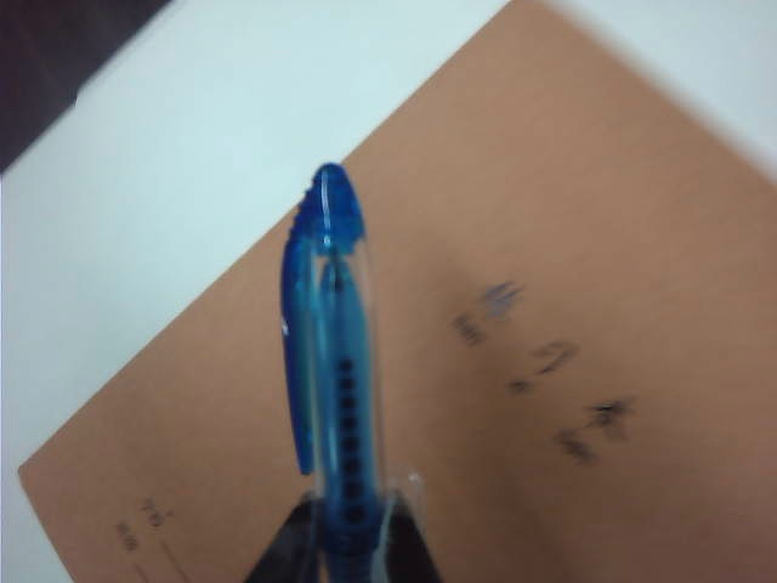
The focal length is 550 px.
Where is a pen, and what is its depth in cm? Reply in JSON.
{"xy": [330, 366], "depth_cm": 8.5}
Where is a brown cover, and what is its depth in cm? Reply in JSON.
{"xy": [583, 243], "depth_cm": 16.5}
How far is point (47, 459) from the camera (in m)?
0.201
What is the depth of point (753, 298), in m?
0.151
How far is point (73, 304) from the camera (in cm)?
21.1
